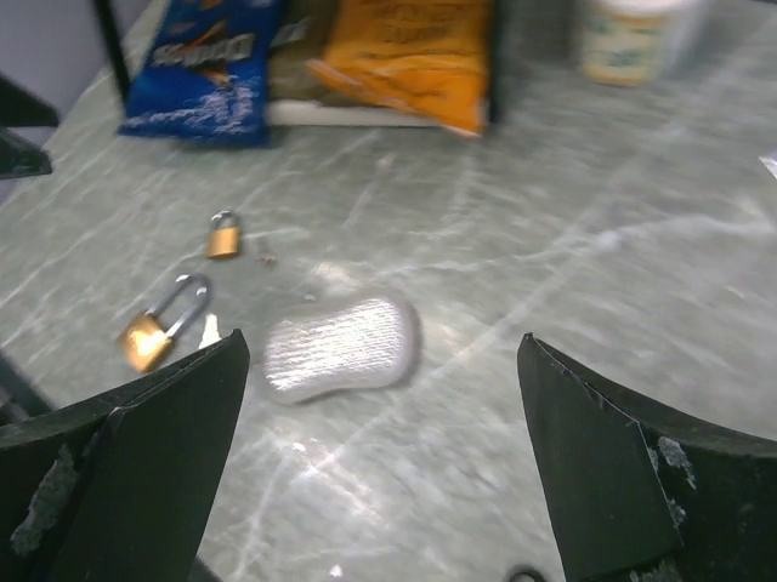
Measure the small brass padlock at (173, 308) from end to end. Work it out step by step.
Actual span ≈ 11.7 cm
Edges: (129, 360), (202, 275)
Span in the image = √((202 − 129)² + (360 − 275)²) = 112 px
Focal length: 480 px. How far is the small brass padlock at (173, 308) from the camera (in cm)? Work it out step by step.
Distance = focal length × actual span ÷ span in the image = 480 × 11.7 ÷ 112 = 50.1 cm
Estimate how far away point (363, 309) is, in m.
0.443
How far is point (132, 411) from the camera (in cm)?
8.7
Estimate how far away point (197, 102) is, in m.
0.525
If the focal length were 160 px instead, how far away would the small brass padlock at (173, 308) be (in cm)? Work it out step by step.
Distance = focal length × actual span ÷ span in the image = 160 × 11.7 ÷ 112 = 16.7 cm
